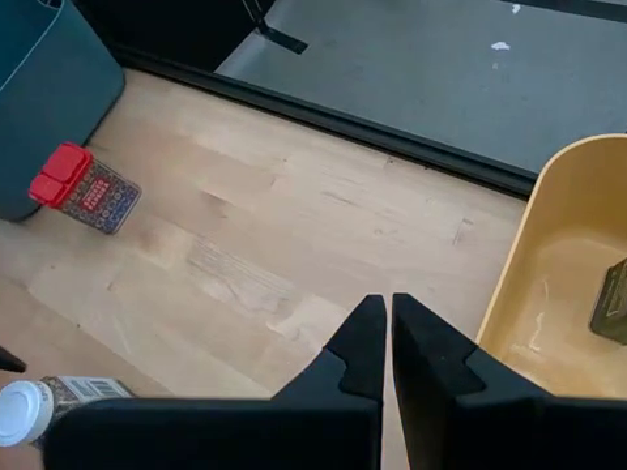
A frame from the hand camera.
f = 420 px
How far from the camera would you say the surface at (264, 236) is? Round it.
approximately 43 cm
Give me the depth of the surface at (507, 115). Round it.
approximately 128 cm
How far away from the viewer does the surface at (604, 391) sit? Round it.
approximately 30 cm
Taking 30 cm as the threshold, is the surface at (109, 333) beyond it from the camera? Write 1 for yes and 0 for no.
1
